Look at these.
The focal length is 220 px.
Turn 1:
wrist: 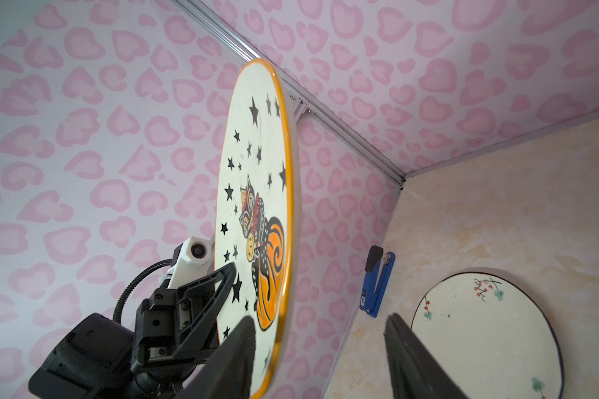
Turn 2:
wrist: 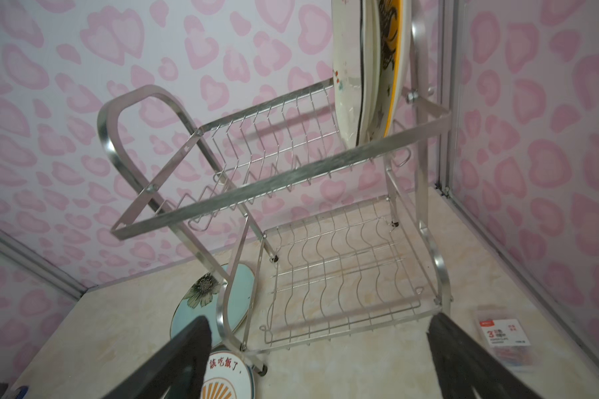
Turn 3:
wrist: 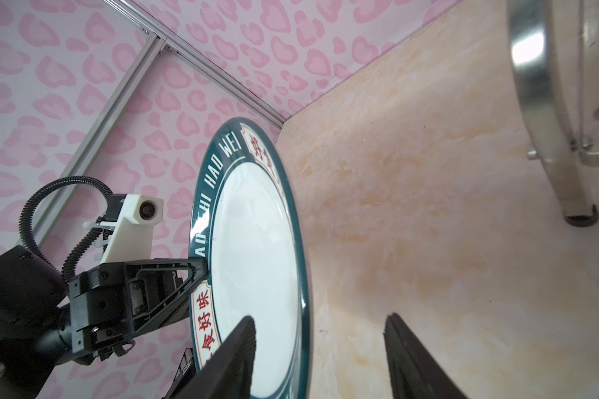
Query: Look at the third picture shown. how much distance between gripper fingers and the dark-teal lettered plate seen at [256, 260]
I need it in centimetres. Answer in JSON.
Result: {"answer_cm": 7.5}
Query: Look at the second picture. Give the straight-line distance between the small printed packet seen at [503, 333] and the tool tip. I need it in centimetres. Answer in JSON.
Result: {"answer_cm": 35.0}
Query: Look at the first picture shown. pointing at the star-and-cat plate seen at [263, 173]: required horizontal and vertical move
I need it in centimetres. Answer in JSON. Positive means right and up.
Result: {"right_cm": -3.6, "up_cm": 3.2}
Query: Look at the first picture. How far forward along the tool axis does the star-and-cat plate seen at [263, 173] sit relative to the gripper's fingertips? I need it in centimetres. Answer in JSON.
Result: {"answer_cm": 9.0}
